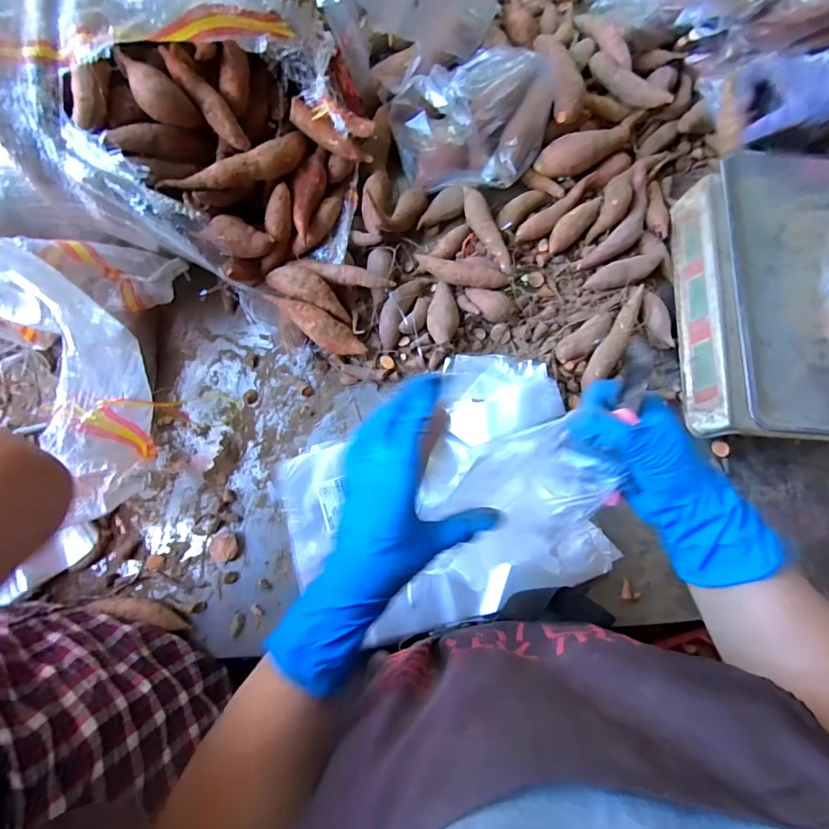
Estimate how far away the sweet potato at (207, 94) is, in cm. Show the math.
Opposite edges: (163, 46), (244, 151)
Actual size: about 14.1 cm
Apparent size = sqrt((244 - 163)^2 + (151 - 46)^2) = 133 px
Focal length: about 440 px
Distance from the camera = focal length * actual size / apparent size = 440 * 14.1 / 133 = 46.6 cm
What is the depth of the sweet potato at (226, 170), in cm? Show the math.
Opposite edges: (157, 186), (300, 132)
Actual size: about 17.2 cm
Apparent size = sqrt((300 - 157)^2 + (186 - 132)^2) = 153 px
Distance from the camera = focal length * actual size / apparent size = 440 * 17.2 / 153 = 49.5 cm
